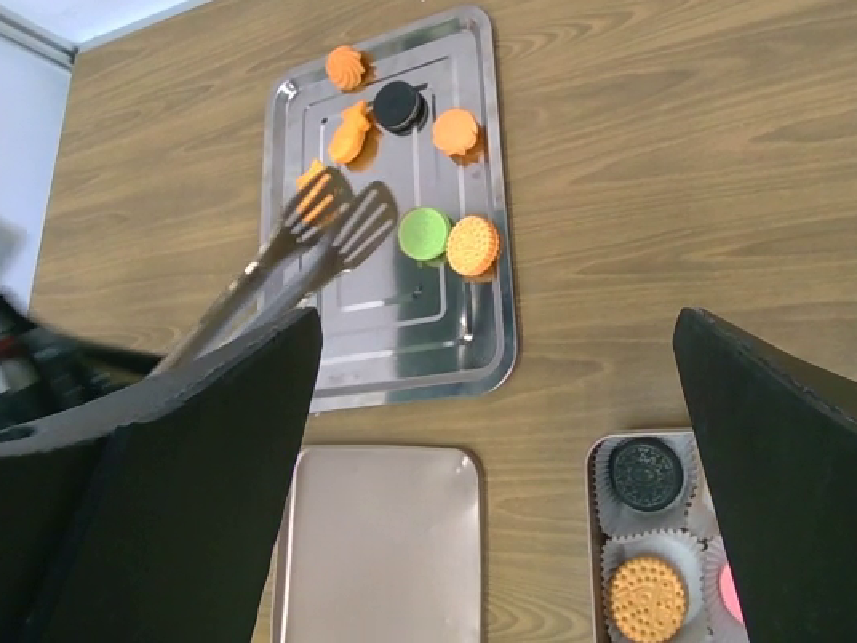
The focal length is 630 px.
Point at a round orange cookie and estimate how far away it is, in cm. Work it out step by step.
Position in the image: (645, 591)
Edges: (609, 599), (686, 599)
Apparent size = 686 − 609 = 77 px
Physical size ≈ 4.8 cm
Distance = focal length × physical size ÷ apparent size = 630 × 4.8 ÷ 77 = 39.3 cm
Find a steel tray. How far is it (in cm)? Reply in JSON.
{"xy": [414, 331], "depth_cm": 52.5}
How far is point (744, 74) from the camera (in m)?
0.461
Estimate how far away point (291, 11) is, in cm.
68.8
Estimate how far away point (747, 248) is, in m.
0.432
